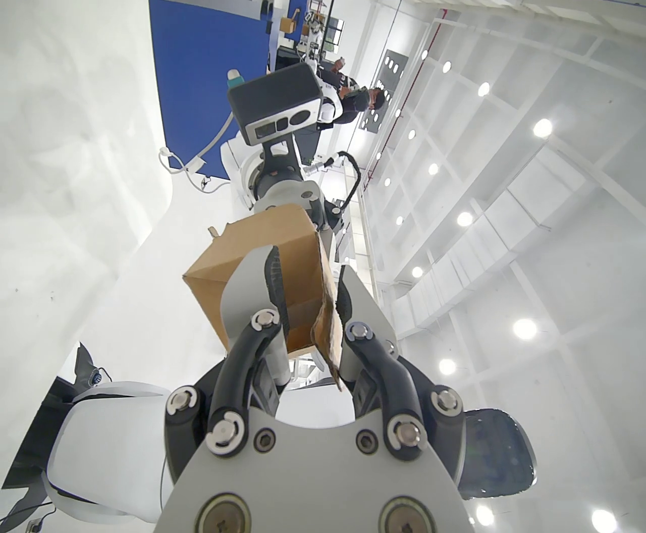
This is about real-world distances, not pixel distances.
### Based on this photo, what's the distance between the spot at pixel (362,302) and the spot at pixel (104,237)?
around 447 mm

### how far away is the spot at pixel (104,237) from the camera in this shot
around 369 mm

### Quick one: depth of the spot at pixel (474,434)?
around 471 mm

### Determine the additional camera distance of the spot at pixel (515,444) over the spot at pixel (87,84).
around 143 mm

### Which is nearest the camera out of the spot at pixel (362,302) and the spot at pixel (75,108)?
the spot at pixel (362,302)

